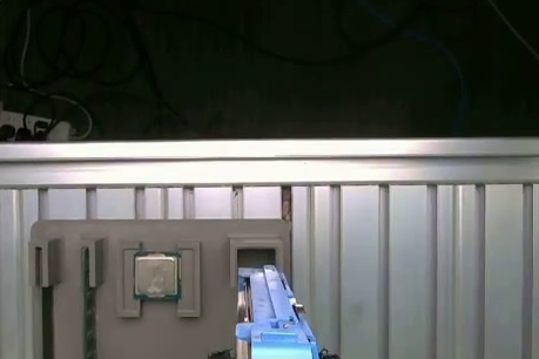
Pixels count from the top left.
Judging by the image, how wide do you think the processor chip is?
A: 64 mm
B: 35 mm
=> B
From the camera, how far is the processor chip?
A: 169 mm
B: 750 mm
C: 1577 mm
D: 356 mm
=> D
